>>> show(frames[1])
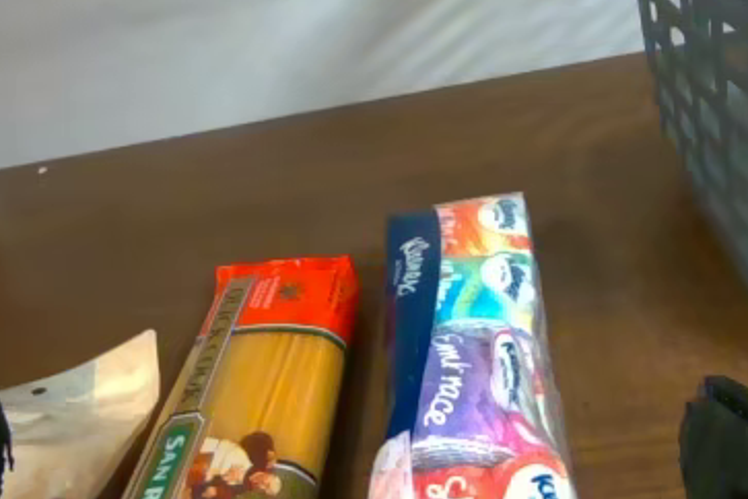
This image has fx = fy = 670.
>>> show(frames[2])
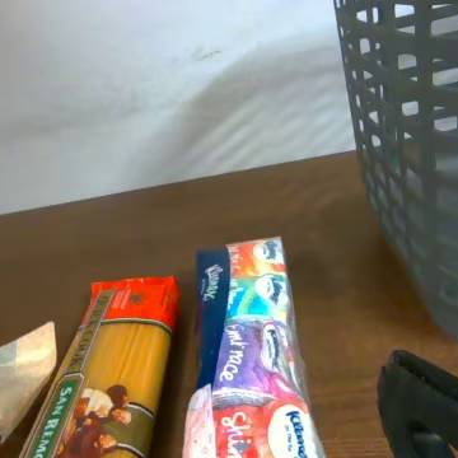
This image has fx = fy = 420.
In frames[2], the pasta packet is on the left.
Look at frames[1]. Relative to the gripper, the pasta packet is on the left.
